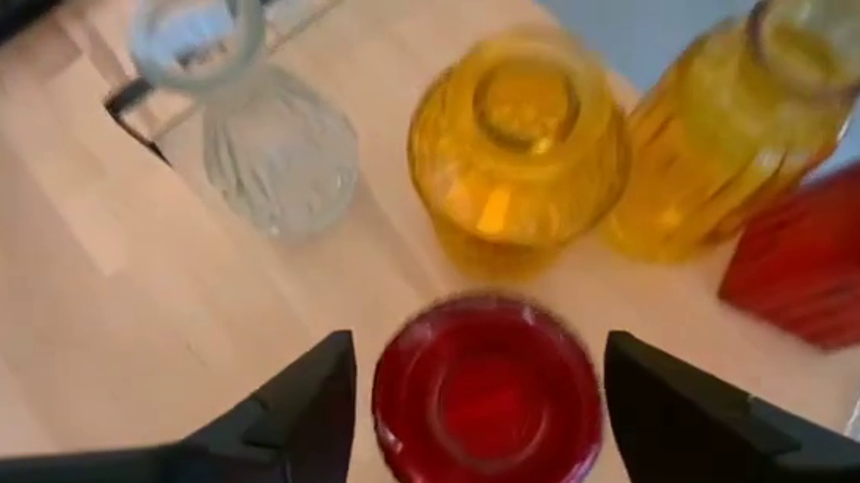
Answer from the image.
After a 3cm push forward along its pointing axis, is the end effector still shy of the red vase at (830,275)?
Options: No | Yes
Yes
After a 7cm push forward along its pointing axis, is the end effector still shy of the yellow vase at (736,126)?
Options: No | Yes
No
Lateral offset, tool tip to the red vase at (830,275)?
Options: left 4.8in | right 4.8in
right 4.8in
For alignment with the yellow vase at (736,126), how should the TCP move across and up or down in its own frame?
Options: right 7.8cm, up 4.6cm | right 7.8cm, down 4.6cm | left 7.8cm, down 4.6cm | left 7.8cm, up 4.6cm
right 7.8cm, up 4.6cm
